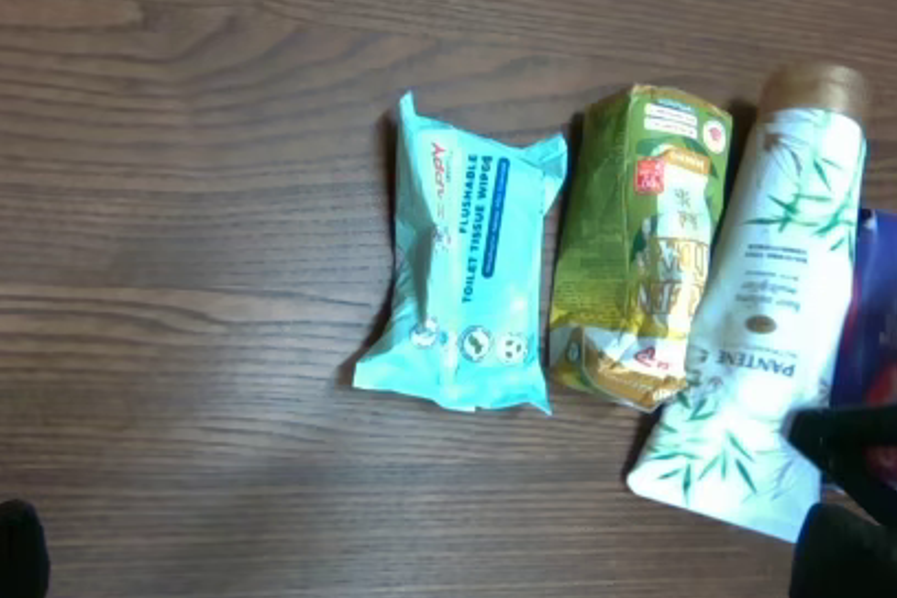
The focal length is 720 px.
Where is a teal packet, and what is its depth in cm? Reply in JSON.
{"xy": [456, 352], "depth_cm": 28.4}
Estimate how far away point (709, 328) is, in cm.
29.9
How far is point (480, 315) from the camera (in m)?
0.286
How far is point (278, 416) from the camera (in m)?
0.294
